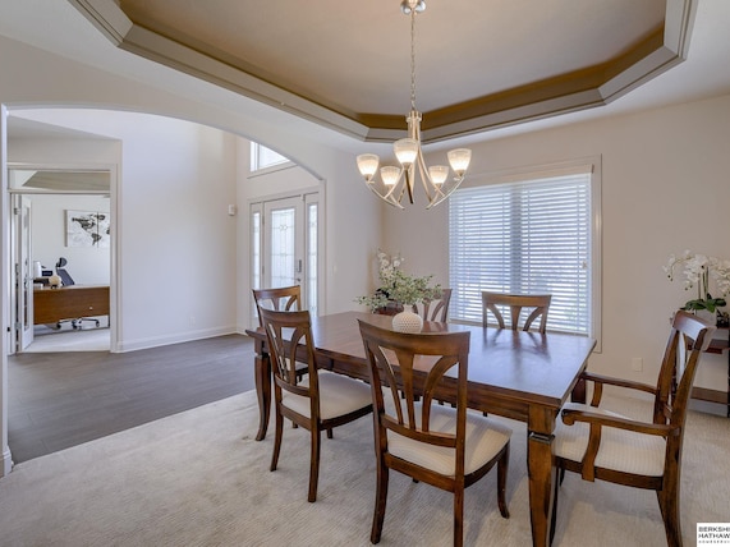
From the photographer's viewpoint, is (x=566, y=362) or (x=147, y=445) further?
(x=147, y=445)

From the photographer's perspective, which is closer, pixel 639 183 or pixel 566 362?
pixel 566 362

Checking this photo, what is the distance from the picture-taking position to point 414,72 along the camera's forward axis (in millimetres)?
3071

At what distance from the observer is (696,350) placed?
53.3 inches

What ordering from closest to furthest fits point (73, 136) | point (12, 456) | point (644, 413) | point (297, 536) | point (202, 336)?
point (297, 536)
point (12, 456)
point (644, 413)
point (73, 136)
point (202, 336)

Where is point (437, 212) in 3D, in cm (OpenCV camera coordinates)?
(89, -74, 449)

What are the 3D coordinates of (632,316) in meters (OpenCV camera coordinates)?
(2.40, 0.38, 3.26)

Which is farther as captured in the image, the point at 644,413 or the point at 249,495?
the point at 644,413

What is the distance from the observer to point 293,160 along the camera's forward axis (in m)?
4.05

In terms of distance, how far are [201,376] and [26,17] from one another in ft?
10.4

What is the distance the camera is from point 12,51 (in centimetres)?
226

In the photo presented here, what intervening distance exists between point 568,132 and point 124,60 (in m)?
3.70

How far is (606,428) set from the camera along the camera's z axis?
5.57ft

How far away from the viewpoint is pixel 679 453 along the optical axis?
4.51 ft

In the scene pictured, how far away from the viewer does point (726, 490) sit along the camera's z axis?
1.94m

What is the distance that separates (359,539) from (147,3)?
3.15 metres

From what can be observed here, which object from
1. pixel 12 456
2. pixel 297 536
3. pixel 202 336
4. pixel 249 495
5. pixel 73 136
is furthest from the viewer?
pixel 202 336

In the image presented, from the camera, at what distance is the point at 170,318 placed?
552cm

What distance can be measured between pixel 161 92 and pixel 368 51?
1.63 m

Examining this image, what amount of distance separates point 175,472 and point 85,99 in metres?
2.48

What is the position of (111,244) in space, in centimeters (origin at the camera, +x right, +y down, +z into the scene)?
(-331, -38, 504)

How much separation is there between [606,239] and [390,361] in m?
2.71

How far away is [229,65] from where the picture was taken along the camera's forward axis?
2930 millimetres
